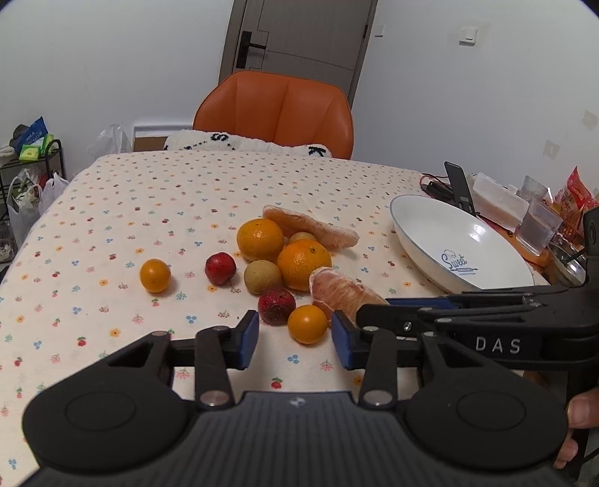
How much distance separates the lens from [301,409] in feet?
0.182

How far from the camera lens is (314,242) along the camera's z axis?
21.7 centimetres

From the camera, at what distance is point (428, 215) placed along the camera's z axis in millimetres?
353

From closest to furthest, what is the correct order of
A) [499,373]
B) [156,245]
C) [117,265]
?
[499,373], [117,265], [156,245]

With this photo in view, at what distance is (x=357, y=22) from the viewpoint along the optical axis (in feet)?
4.350

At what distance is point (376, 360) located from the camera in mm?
79

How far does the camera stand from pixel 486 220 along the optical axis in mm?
487

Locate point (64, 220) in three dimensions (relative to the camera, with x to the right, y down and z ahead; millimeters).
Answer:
(-254, -33, 224)

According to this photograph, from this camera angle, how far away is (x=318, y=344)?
0.592 ft

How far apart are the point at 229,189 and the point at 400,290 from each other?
0.237 m

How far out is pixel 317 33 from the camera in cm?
132.7

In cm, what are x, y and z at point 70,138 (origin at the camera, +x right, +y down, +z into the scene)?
(-138.8, -68.3, 117.5)

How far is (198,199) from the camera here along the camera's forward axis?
1.011ft

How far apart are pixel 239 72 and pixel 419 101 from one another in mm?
909

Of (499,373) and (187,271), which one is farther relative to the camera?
(187,271)

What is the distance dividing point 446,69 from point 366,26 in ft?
2.571

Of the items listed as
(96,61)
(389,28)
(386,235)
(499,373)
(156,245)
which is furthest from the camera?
(389,28)

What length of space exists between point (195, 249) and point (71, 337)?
0.132 metres

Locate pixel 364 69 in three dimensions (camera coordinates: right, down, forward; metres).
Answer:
(0.442, -1.188, 1.514)

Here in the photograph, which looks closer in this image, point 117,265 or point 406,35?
point 117,265

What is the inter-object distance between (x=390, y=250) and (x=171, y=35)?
1.639 metres

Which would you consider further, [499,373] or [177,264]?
[177,264]

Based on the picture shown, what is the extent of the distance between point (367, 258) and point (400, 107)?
1.366m
